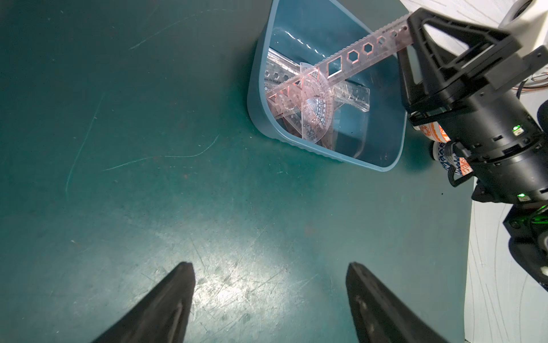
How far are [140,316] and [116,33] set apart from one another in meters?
0.224

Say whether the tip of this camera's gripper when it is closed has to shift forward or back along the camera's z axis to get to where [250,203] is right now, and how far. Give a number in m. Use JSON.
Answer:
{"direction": "forward", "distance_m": 0.147}

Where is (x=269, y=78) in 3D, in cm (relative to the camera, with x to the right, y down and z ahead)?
(-0.2, -10.8, 25.0)

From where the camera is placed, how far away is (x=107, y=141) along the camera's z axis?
0.176 metres

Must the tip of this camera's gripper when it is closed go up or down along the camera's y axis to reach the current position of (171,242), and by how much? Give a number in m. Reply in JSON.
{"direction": "down", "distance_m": 0.024}

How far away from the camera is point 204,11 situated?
21.5 centimetres

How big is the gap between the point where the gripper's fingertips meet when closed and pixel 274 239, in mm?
168

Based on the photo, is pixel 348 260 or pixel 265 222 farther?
pixel 348 260

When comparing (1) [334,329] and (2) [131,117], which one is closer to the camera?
(2) [131,117]

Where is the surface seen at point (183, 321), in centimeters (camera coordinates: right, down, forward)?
(-4.0, 6.5, 8.6)

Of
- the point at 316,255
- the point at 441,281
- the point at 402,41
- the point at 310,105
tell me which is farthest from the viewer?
the point at 441,281

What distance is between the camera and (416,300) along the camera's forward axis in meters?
0.430

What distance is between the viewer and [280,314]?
26.2 cm

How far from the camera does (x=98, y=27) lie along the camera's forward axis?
17.2 cm

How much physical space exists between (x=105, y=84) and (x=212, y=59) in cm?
10.5

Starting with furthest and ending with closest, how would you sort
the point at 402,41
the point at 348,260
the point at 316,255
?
the point at 348,260 → the point at 316,255 → the point at 402,41

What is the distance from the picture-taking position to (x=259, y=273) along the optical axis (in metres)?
0.247

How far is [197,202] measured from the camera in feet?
0.698

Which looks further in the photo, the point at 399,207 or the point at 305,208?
the point at 399,207

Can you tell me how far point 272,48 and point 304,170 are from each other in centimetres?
16.0

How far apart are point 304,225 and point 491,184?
0.645 ft

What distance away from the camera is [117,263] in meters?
0.179

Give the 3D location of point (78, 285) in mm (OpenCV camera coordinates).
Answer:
(-168, 97, 167)

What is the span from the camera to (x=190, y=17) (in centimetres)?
20.8

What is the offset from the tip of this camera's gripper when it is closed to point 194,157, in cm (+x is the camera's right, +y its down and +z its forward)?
(-8.4, -6.1, 11.6)

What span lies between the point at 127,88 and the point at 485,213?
882 mm

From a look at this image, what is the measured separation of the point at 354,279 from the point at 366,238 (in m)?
0.302
